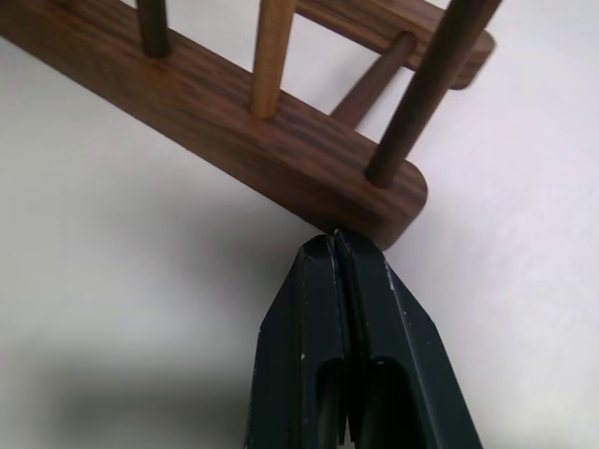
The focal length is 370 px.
Prompt: From this vantage point, how far off is the spot at pixel column 309, row 172, in centimeters? Roughly is fine.
Response: 10 centimeters.

Prompt: What's the distance to the spot at pixel column 241, row 221 from the camera position, in centimeters? Roughly is fine.
Response: 10 centimeters.

Prompt: Estimate how far the spot at pixel column 378, row 251 lies from the spot at pixel column 377, row 325 in the physical scene. (Unit: centimeters) Roughly is fine.
Response: 2 centimeters.

Prompt: Estimate depth: the spot at pixel column 565, row 320. (Unit: centimeters) Roughly is fine.
Response: 10 centimeters.

Prompt: Checking: how far is the spot at pixel column 436, row 273 from my camera right now, in centimeters? Roughly is fine.
Response: 10 centimeters.

